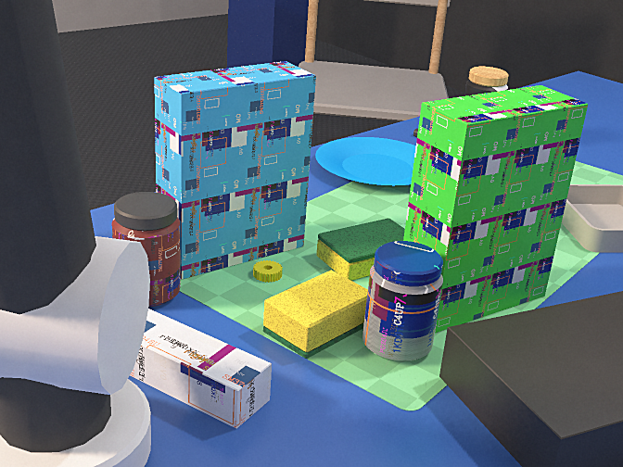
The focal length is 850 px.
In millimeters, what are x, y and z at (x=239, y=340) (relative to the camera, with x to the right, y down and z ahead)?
(-66, 99, 782)

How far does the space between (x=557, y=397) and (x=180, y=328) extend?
0.314 metres

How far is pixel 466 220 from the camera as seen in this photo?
30.23 inches

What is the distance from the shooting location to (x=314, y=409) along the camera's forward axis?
0.701 metres

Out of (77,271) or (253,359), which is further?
(253,359)

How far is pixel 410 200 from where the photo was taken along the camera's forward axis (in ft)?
2.630

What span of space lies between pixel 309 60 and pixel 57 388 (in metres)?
2.115

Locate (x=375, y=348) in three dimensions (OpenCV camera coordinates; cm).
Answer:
(5.8, 10.4, 76.4)

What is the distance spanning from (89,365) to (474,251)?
1.302 feet

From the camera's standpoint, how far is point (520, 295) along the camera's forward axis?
2.834 ft

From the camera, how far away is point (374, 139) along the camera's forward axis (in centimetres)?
123.5

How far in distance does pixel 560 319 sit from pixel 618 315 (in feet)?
0.191

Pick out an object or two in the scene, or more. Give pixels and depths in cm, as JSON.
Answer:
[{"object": "box", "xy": [492, 195], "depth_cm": 77.3}, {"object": "sponge", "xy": [315, 313], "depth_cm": 76.4}, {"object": "jar", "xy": [156, 237], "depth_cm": 78.3}]

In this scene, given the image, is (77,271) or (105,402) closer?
(77,271)

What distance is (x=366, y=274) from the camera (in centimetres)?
89.8

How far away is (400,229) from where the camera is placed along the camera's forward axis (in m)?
0.945

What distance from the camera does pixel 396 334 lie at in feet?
2.450

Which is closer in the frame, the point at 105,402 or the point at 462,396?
the point at 105,402
